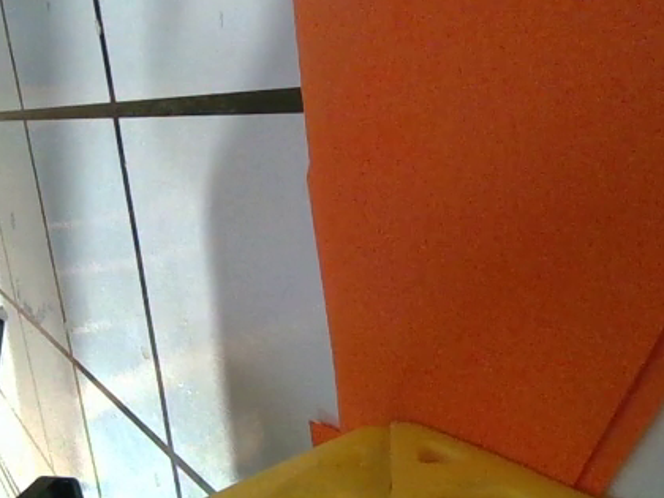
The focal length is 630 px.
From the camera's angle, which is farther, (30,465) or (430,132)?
(30,465)

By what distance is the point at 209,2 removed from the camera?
11.3 centimetres

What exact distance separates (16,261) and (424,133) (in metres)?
0.30

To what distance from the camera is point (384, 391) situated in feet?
0.30

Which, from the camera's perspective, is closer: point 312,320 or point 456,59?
point 456,59

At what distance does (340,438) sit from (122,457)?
0.18 m

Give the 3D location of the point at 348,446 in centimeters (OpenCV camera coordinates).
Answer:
(0.2, 2.6, 8.3)

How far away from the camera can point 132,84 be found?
151 mm

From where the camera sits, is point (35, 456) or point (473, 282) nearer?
point (473, 282)

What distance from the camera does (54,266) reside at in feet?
0.84

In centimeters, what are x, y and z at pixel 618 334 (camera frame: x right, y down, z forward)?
(2.9, 0.9, 6.1)

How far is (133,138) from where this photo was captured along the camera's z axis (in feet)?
0.52

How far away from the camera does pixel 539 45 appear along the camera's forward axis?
0.197ft

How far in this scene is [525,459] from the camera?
0.07 meters

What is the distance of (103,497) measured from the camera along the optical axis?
0.28 meters

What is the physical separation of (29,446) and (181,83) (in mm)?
381

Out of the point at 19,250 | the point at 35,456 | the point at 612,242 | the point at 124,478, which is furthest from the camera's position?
the point at 35,456

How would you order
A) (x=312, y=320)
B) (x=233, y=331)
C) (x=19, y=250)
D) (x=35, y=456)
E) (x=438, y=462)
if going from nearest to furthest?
(x=438, y=462)
(x=312, y=320)
(x=233, y=331)
(x=19, y=250)
(x=35, y=456)

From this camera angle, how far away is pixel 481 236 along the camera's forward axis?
0.07 metres

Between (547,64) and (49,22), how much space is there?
0.579 ft

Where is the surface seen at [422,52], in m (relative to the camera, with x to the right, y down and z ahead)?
(0.011, -0.023, 0.072)

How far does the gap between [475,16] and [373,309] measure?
43 mm

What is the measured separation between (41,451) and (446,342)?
0.38m
